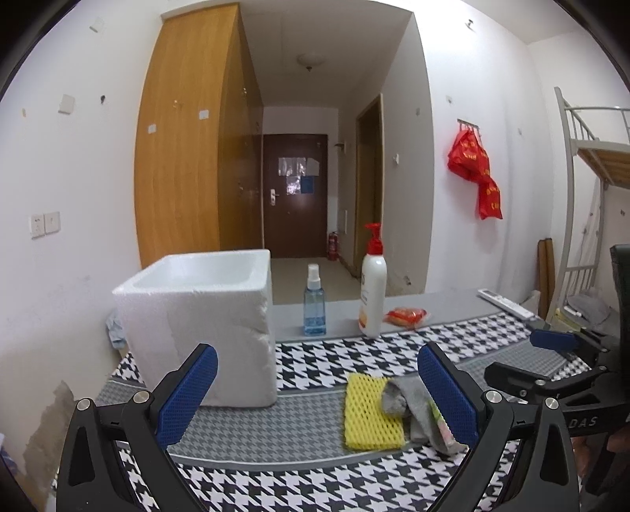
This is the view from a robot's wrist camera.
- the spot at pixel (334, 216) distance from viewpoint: 3.88 m.
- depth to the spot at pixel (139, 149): 1.06 m.
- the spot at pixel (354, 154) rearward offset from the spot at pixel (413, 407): 2.55 m.
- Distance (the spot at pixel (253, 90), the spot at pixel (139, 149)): 1.69 m.
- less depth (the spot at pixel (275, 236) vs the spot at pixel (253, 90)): The spot at pixel (253, 90).
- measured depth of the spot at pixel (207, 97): 1.04 m.
